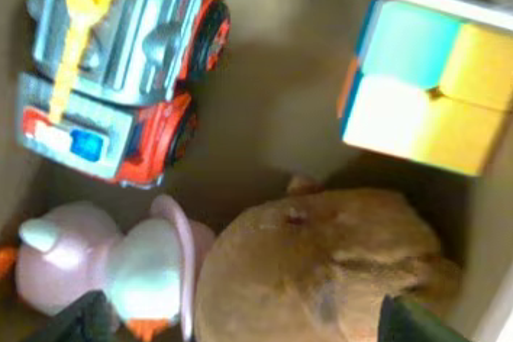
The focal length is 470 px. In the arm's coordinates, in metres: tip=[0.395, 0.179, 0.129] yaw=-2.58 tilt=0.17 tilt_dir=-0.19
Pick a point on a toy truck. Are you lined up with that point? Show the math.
Toy truck: pixel (125, 3)
Spot straight below the gripper: (287, 133)
Error right in the image ≈ -0.048 m
Error up in the image ≈ 0.060 m
Image right, in the arm's axes = (cos(yaw), sin(yaw)) = (cos(-2.58), sin(-2.58)) = (-0.846, -0.533)
Image up, in the arm's axes = (-sin(yaw), cos(yaw)) = (0.533, -0.846)
Move = error right × image right + error up × image up = -0.048 × (-0.846, -0.533) + 0.060 × (0.533, -0.846) = (0.073, -0.025) m
New position = tip + move = (0.395, 0.179) + (0.073, -0.025) = (0.468, 0.154) m
Length of the move = √(0.073² + (-0.025)²) = 0.077 m
Lined up (within 0.02 m)? 0.077 ≥ 0.02, so no
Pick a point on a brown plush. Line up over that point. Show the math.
Brown plush: pixel (318, 252)
Spot straight below the gripper: (287, 133)
Error right in the image ≈ 0.015 m
Error up in the image ≈ -0.020 m
Image right, in the arm's axes = (cos(yaw), sin(yaw)) = (cos(-2.58), sin(-2.58)) = (-0.846, -0.533)
Image up, in the arm's axes = (-sin(yaw), cos(yaw)) = (0.533, -0.846)
Move = error right × image right + error up × image up = 0.015 × (-0.846, -0.533) + (-0.020) × (0.533, -0.846) = (-0.023, 0.009) m
New position = tip + move = (0.395, 0.179) + (-0.023, 0.009) = (0.372, 0.188) m
Length of the move = √((-0.023)² + 0.009²) = 0.025 m
Already lined up (within 0.02 m)? 0.025 ≥ 0.02, so no
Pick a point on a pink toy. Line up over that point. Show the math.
Pink toy: pixel (78, 257)
Spot straight below the gripper: (287, 133)
Error right in the image ≈ -0.086 m
Error up in the image ≈ -0.045 m
Image right, in the arm's axes = (cos(yaw), sin(yaw)) = (cos(-2.58), sin(-2.58)) = (-0.846, -0.533)
Image up, in the arm's axes = (-sin(yaw), cos(yaw)) = (0.533, -0.846)
Move = error right × image right + error up × image up = -0.086 × (-0.846, -0.533) + (-0.045) × (0.533, -0.846) = (0.049, 0.084) m
New position = tip + move = (0.395, 0.179) + (0.049, 0.084) = (0.444, 0.263) m
Length of the move = √(0.049² + 0.084²) = 0.097 m
Already lined up (within 0.02 m)? 0.097 ≥ 0.02, so no
